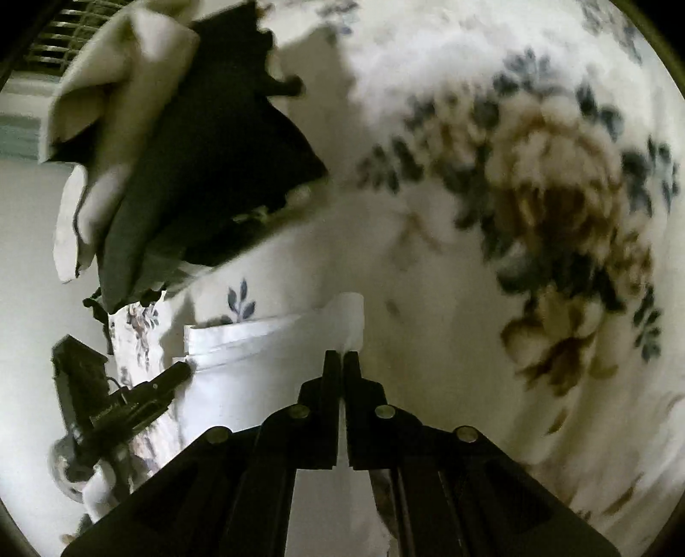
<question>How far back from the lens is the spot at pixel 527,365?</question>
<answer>approximately 11.6 cm</answer>
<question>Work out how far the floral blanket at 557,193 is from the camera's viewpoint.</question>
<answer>approximately 10.9 cm</answer>
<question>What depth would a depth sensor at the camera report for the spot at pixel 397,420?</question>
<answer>approximately 7.8 cm</answer>
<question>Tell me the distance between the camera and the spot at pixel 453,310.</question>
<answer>approximately 14.5 cm</answer>
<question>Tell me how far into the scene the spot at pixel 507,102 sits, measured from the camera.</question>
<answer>approximately 12.4 cm</answer>
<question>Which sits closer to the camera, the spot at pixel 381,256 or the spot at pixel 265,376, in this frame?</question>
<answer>the spot at pixel 381,256</answer>
